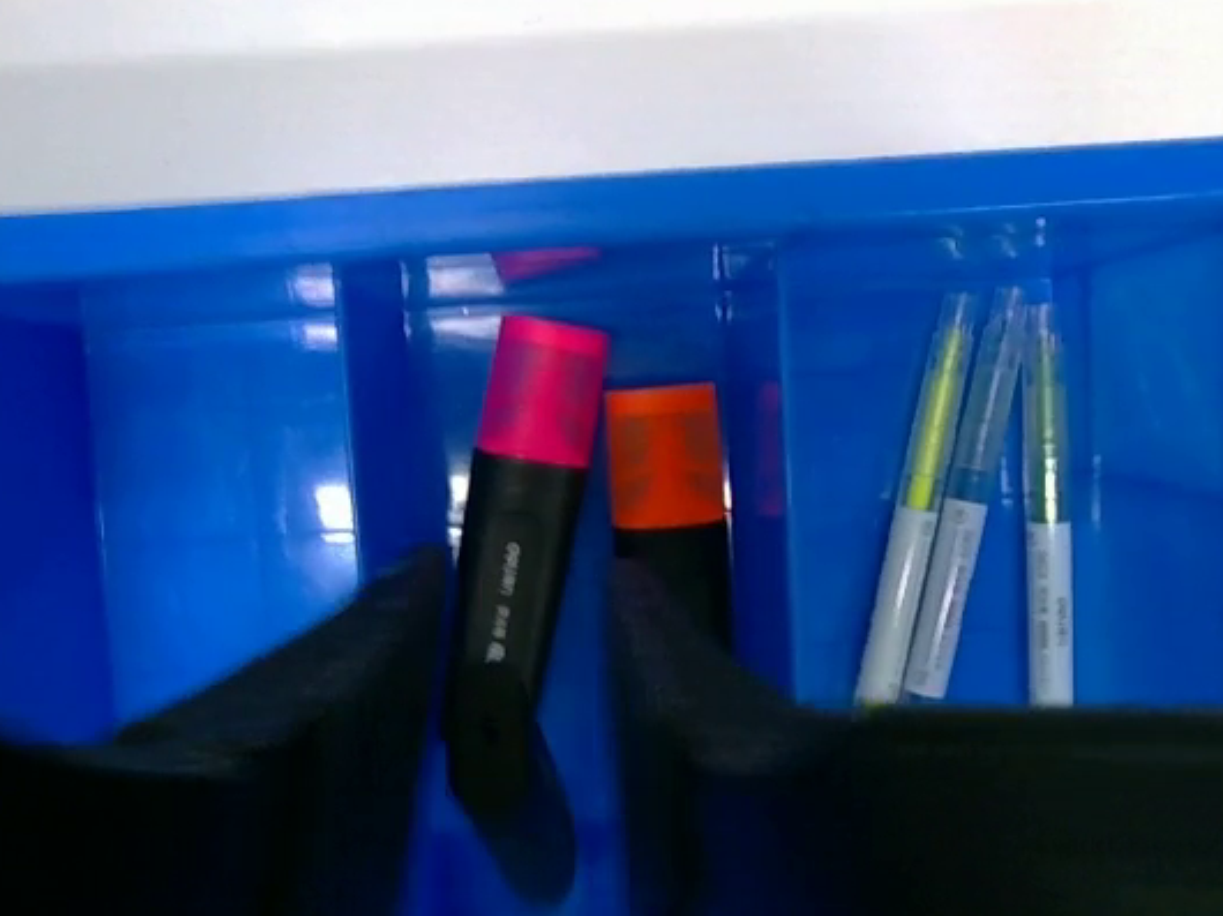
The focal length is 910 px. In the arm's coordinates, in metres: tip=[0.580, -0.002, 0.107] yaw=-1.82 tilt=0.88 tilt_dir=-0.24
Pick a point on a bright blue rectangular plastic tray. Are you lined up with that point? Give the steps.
Bright blue rectangular plastic tray: at (128, 441)
Where the gripper would land if lowered straight down: (534, 543)
Offset right in the image ≈ -0.104 m
Offset up in the image ≈ 0.024 m
Image right, in the arm's axes = (cos(yaw), sin(yaw)) = (cos(-1.82), sin(-1.82)) = (-0.247, -0.969)
Image up, in the arm's axes = (-sin(yaw), cos(yaw)) = (0.969, -0.247)
Move = offset right × image right + offset up × image up = -0.104 × (-0.247, -0.969) + 0.024 × (0.969, -0.247) = (0.049, 0.095) m
Target = tip + move = (0.580, -0.002) + (0.049, 0.095) = (0.629, 0.093) m
Distance to move = √(0.049² + 0.095²) = 0.107 m
Lined up (within 0.02 m)? 0.107 ≥ 0.02, so no
